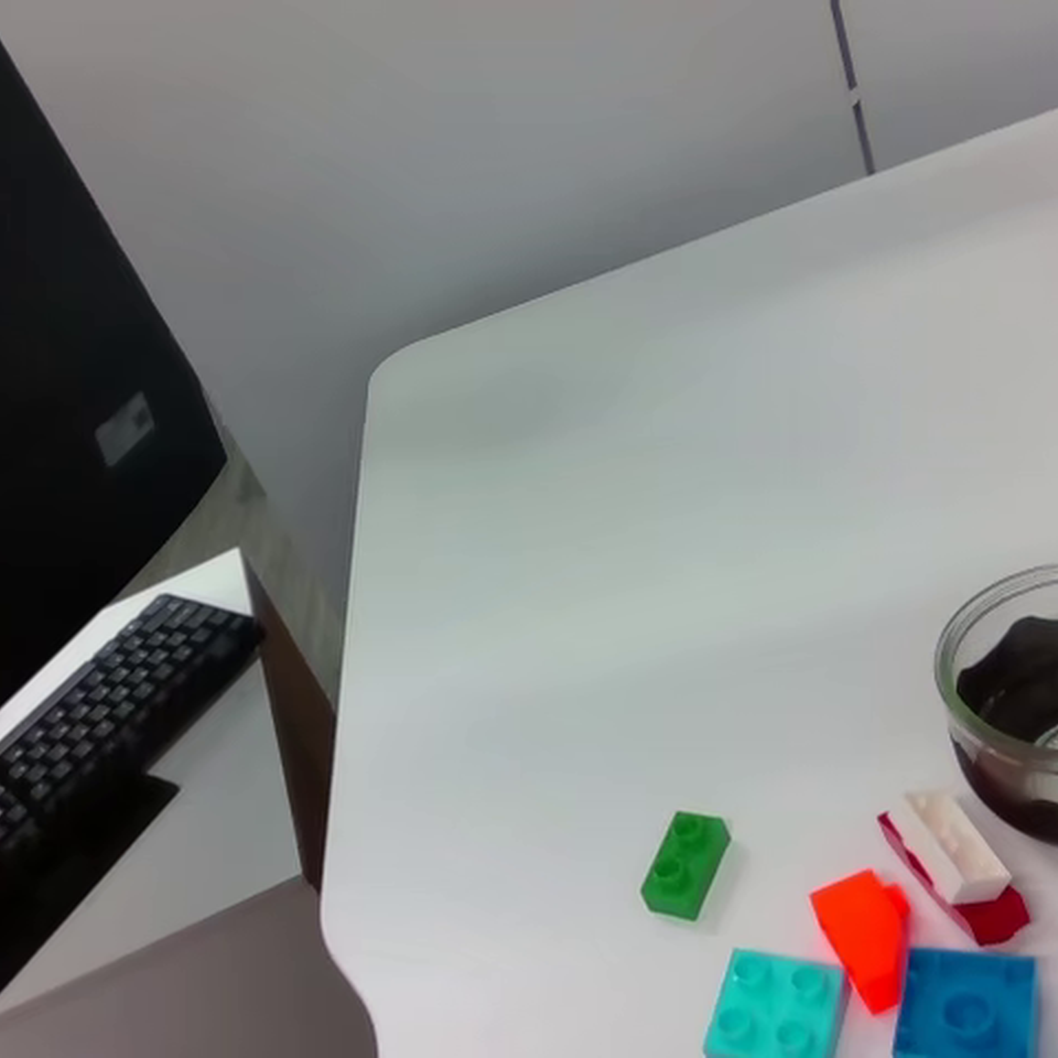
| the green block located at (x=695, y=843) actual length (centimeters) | 3.2 |
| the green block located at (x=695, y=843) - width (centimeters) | 1.8 |
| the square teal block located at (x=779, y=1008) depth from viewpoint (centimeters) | 35.6 |
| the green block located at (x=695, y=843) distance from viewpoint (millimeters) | 401 |
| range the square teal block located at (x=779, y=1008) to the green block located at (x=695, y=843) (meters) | 0.058 |
